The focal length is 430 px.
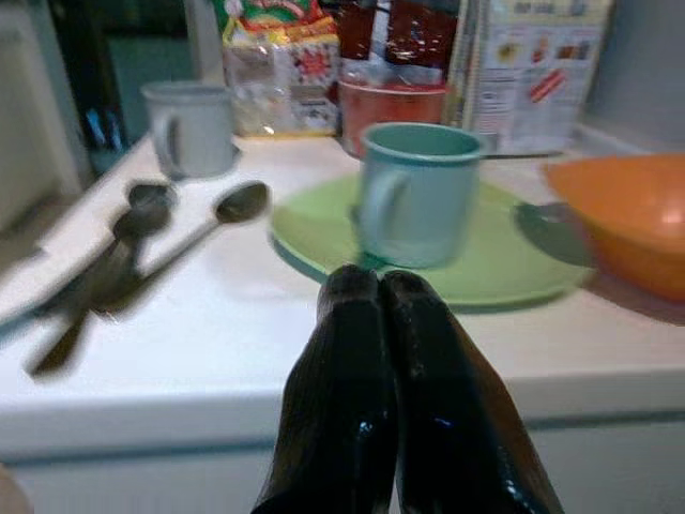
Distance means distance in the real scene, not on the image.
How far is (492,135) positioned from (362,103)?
0.162 m

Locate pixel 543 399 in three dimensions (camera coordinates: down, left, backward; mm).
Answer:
(77, -106, -227)

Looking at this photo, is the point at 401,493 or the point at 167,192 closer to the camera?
the point at 401,493

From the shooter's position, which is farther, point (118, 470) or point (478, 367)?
point (118, 470)

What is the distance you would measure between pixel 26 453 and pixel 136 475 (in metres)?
0.059

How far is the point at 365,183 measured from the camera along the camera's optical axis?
291mm

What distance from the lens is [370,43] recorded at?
0.536 meters

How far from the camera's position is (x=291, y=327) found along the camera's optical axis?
0.247m

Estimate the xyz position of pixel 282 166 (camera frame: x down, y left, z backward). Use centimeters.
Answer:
(-9.5, 6.6, -48.1)

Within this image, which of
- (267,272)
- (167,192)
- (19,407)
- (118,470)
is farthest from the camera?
(167,192)

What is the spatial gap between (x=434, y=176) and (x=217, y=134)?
0.834 feet

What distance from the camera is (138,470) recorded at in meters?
0.241

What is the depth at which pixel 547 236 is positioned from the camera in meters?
0.339

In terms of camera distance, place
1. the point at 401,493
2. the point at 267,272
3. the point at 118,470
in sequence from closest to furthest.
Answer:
the point at 401,493
the point at 118,470
the point at 267,272

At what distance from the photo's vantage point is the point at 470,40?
494mm

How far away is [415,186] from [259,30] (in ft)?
1.298

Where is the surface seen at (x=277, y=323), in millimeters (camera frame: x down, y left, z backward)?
(41, 36, -249)

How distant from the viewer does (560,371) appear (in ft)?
0.742

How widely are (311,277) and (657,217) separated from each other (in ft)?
0.930

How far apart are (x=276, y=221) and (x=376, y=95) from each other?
208 millimetres

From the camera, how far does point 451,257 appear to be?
295mm

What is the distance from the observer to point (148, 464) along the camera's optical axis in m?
0.238

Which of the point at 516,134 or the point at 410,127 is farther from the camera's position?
the point at 516,134
